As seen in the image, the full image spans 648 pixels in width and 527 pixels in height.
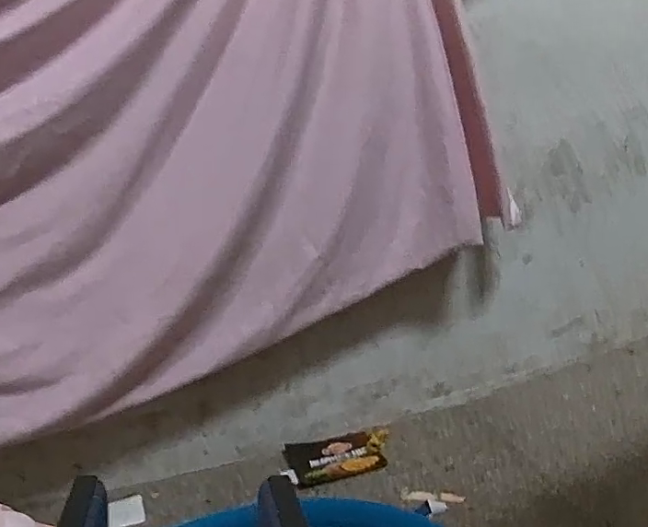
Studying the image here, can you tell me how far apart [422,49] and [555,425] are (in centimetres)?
80.4

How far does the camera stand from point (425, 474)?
104.9 cm

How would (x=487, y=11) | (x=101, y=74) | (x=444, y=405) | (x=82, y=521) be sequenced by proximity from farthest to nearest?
(x=444, y=405), (x=487, y=11), (x=101, y=74), (x=82, y=521)

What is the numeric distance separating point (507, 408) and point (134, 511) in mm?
854

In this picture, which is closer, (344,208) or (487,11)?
(344,208)

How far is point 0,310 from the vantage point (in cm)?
91.7

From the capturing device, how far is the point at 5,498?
104.5cm

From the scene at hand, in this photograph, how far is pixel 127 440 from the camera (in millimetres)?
1101

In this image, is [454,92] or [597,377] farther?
[597,377]

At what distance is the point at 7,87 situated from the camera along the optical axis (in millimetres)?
886

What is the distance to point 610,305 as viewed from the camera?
135.3cm

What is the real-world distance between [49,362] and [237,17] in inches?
28.97

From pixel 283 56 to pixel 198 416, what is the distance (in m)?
0.74

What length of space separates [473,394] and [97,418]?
2.791 ft

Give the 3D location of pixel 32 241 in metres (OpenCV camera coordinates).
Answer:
(-0.522, -0.050, 0.930)

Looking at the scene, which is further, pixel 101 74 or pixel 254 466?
pixel 254 466

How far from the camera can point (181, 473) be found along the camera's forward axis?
1147 millimetres

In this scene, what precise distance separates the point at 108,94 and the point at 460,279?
805 millimetres

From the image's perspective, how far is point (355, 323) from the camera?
1.18 m

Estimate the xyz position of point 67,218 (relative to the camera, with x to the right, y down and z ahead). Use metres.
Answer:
(-0.454, -0.089, 0.943)

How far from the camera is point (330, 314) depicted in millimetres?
1080

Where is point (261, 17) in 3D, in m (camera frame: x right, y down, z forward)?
(-0.091, -0.459, 0.981)

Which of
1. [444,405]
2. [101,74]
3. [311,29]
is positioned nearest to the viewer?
[101,74]
